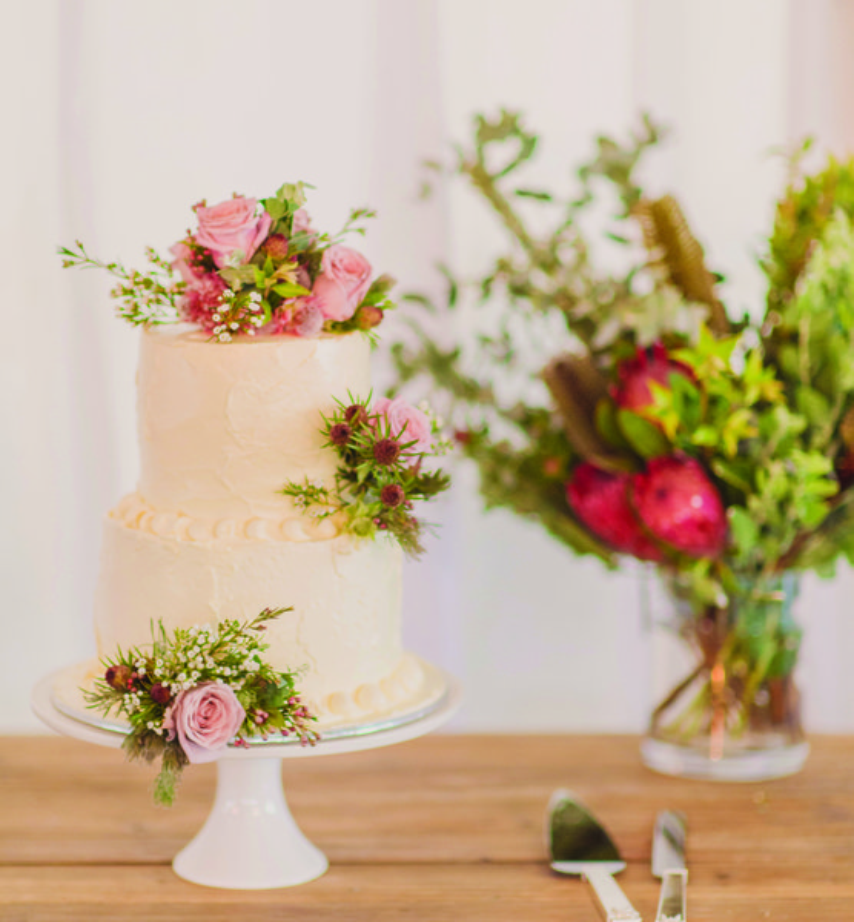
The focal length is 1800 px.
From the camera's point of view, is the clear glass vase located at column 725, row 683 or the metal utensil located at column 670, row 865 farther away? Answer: The clear glass vase.
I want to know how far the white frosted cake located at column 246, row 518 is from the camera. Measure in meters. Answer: 1.243 m.
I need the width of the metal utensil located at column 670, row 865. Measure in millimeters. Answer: 22 mm.
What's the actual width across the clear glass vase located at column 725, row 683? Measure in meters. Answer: 0.160 m.
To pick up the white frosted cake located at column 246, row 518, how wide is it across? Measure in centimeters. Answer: 17.7 cm.
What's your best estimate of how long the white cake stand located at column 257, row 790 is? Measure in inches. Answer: 11.5 in.
